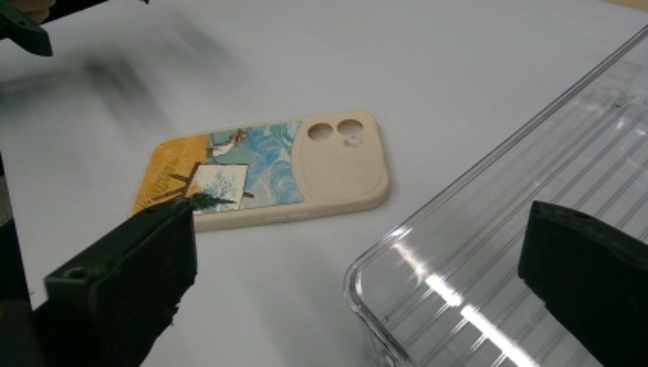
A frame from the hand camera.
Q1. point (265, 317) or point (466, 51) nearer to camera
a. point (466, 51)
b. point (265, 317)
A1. b

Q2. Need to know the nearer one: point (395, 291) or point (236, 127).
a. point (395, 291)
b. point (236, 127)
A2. a

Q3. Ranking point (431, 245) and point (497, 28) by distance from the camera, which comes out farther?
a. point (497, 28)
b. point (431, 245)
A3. a

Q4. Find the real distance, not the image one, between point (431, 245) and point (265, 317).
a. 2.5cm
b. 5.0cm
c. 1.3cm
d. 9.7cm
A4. d

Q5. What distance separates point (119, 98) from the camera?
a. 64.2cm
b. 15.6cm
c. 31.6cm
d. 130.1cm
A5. c

